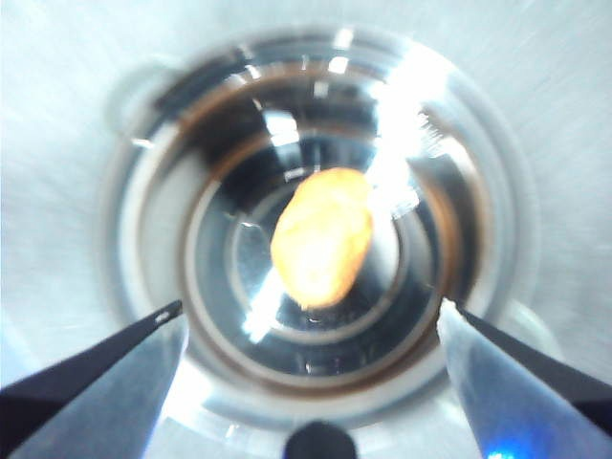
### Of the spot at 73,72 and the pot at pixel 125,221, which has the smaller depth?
the pot at pixel 125,221

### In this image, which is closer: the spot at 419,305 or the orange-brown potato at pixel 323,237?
the orange-brown potato at pixel 323,237

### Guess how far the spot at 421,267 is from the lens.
approx. 312 millimeters

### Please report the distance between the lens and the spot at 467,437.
approx. 326 millimeters

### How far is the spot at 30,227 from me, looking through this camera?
approx. 390 millimeters

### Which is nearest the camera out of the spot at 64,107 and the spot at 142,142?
the spot at 142,142

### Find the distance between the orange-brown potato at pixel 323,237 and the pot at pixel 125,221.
approx. 115 millimeters

